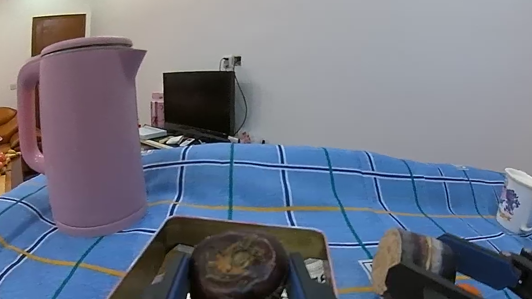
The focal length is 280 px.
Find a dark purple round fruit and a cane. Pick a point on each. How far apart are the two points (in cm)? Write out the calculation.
Dark purple round fruit: at (239, 276), depth ≈ 10.2 cm
Cane: at (409, 255), depth ≈ 11.0 cm
Difference in the image plane ≈ 8.0 cm
Depth difference = 11.0 - 10.2 = 0.8 cm
Straight-line distance = √(difference in the image plane² + depth difference²) = √(8.0² + 0.8²) = 8.0 cm
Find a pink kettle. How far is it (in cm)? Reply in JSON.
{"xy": [85, 139], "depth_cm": 27.1}
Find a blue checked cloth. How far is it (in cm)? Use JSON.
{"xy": [381, 189], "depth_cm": 41.2}
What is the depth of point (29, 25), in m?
2.633
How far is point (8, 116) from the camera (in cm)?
260.9
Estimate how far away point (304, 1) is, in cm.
136.4
